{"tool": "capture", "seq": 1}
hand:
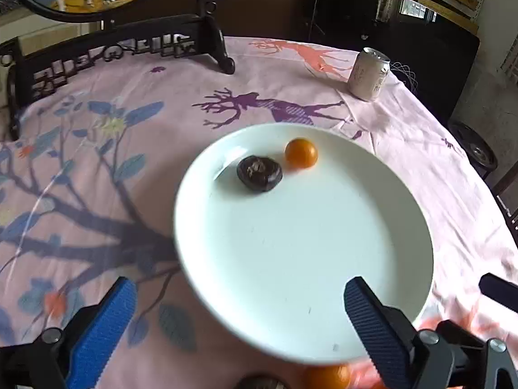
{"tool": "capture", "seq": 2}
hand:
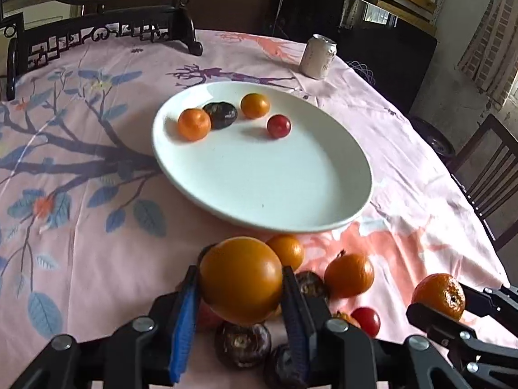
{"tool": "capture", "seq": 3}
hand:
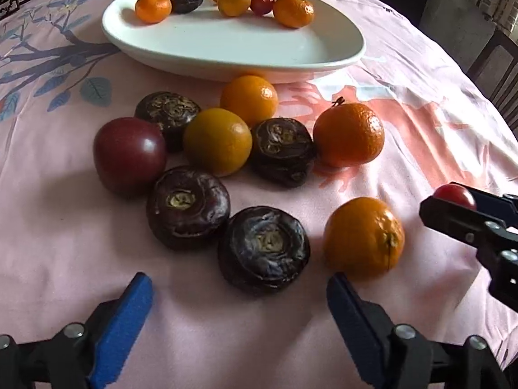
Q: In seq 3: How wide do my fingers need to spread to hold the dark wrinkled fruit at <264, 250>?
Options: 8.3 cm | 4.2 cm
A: 4.2 cm
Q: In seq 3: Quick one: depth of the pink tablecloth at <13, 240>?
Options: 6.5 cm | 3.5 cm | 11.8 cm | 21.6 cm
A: 11.8 cm
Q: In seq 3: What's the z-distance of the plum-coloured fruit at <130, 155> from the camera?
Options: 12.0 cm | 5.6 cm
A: 12.0 cm
